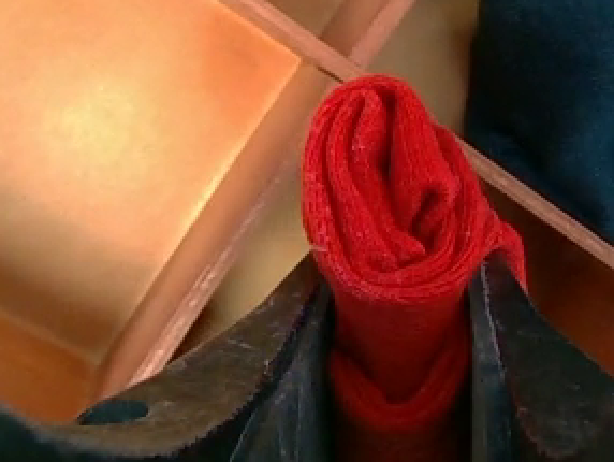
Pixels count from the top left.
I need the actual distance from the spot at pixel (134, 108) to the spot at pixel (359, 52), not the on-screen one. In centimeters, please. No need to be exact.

6 centimeters.

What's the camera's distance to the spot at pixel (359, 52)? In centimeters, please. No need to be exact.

14 centimeters.

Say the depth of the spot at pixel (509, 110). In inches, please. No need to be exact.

6 inches.

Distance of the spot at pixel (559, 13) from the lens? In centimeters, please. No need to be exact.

15 centimeters.

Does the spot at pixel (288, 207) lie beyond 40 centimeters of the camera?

No.

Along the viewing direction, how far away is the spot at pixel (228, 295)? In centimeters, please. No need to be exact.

19 centimeters.

